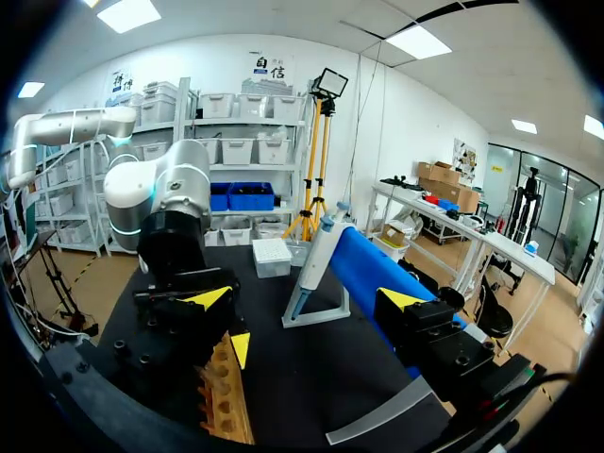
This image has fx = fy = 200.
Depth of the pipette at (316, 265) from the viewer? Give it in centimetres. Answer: Around 29.2 cm.
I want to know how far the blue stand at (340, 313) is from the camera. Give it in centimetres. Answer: Around 43.7 cm.
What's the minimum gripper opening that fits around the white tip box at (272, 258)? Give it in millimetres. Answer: Around 111 mm.
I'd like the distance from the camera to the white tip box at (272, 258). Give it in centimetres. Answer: Around 56.1 cm.
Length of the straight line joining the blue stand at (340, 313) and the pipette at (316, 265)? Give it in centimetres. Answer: Around 22.4 cm.
